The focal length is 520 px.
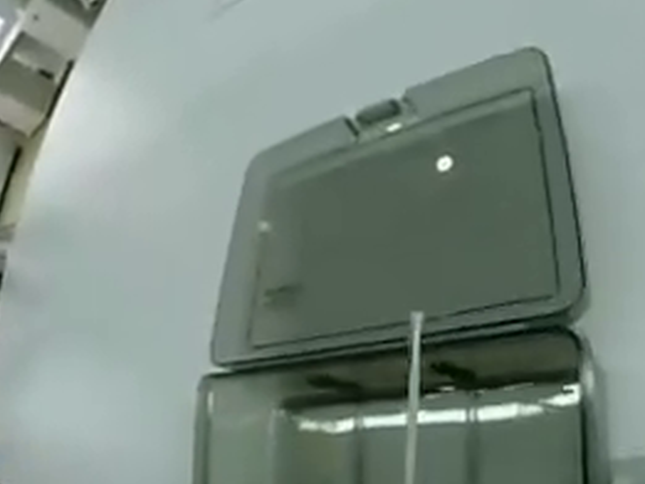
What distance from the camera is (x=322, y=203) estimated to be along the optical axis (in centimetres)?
23.9

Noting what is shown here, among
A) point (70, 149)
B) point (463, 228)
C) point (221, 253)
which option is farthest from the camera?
point (70, 149)

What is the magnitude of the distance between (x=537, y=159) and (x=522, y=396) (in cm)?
8.5

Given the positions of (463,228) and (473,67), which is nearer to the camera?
(463,228)

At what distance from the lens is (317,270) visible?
22.3cm

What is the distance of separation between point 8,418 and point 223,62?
460 mm

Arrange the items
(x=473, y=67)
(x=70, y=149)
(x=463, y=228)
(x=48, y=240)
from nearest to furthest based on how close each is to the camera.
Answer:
(x=463, y=228), (x=473, y=67), (x=48, y=240), (x=70, y=149)

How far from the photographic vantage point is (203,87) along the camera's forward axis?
429mm

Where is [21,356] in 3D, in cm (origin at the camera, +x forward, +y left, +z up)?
(53.2, 36.0, -12.1)

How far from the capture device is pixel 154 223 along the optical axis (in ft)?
1.292

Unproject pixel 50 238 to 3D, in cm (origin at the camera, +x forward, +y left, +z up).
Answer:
(57.4, 33.1, 1.3)

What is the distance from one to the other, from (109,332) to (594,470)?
36.5cm

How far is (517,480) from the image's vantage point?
0.523ft

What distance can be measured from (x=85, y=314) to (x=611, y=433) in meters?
0.421

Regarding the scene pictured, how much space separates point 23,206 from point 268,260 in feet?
2.220

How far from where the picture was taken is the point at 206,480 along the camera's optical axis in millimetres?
200

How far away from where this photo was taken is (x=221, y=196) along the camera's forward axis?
34.3cm

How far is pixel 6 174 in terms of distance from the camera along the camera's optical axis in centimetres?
419.3

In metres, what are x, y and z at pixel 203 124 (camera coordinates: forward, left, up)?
(0.401, 0.095, 0.093)

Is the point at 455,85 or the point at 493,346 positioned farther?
the point at 455,85

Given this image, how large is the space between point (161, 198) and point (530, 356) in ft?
1.061

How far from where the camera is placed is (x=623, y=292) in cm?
16.1

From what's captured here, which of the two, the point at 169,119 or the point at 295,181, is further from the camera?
the point at 169,119
